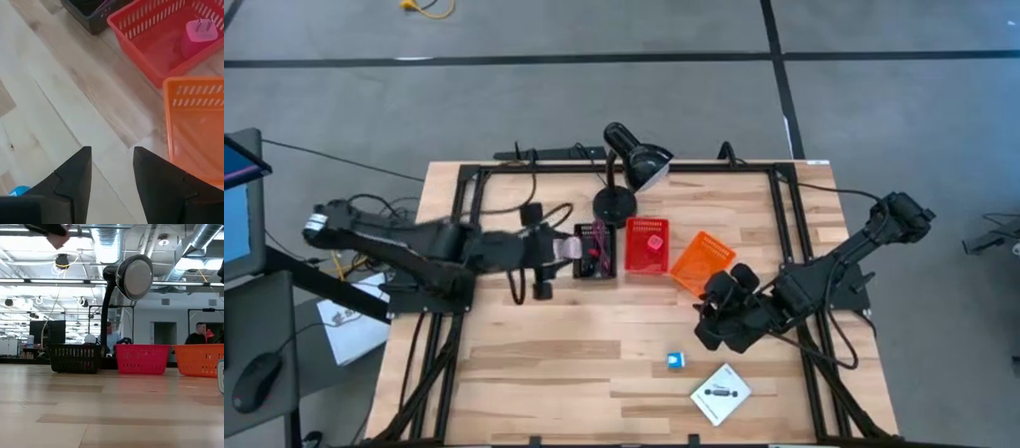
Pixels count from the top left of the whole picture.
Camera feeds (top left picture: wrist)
**Question:** How far must the end effector move forward until its tips are level with the pink charger located at (197, 32), in cm?
**Answer:** About 18.9 centimetres.

**Question:** Gripper needs to go left or right to reach the pink charger located at (197, 32)?
**Answer:** Pretty sure it's right.

